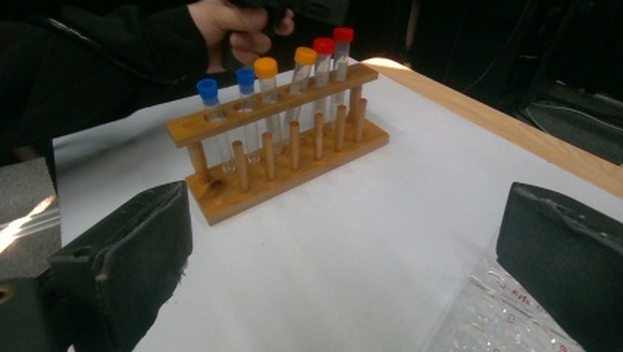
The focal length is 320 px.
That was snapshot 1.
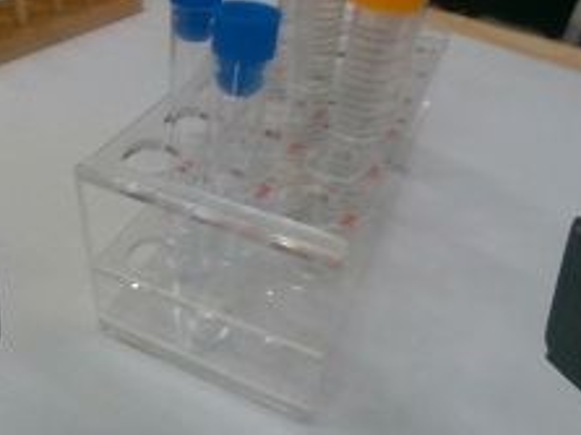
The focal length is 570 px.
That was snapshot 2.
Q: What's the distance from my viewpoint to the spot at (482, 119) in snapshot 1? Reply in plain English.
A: About 0.490 meters from the camera.
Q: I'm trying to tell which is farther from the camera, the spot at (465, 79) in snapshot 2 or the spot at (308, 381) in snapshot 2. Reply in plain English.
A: I think the spot at (465, 79) in snapshot 2.
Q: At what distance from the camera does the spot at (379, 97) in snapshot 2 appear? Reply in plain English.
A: The spot at (379, 97) in snapshot 2 sits about 0.175 meters away.
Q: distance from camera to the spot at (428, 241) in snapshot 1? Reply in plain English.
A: That's 0.295 meters.
